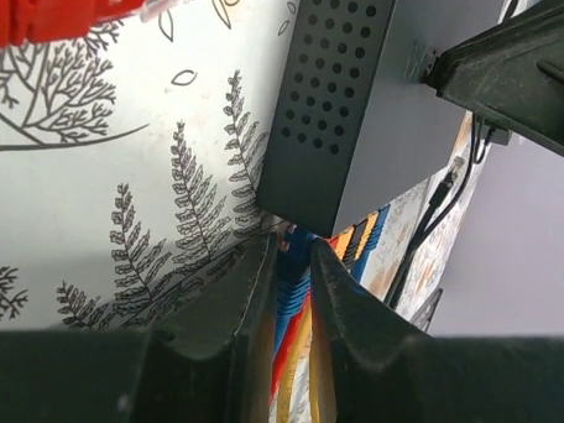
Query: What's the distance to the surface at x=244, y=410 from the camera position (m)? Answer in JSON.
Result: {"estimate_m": 0.064}
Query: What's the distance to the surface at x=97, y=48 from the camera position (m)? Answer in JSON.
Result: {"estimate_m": 0.076}
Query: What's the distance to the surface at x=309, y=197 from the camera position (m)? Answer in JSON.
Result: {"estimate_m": 0.132}
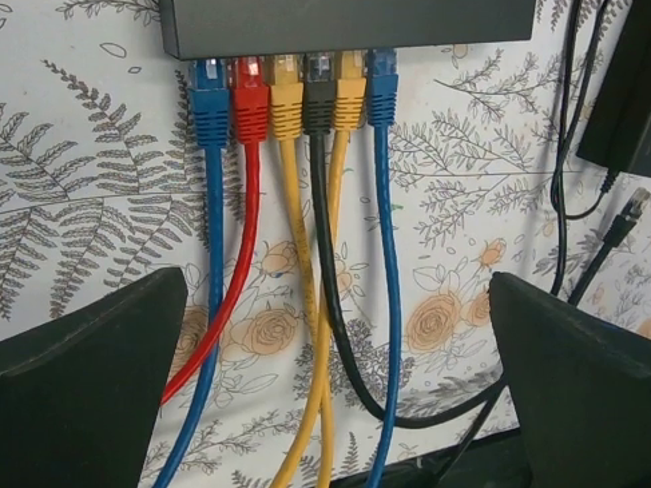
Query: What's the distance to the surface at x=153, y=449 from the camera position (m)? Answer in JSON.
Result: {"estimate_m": 0.258}
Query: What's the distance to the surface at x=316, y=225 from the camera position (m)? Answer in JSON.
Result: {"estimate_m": 0.224}
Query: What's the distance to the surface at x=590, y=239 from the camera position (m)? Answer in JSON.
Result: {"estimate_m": 0.357}
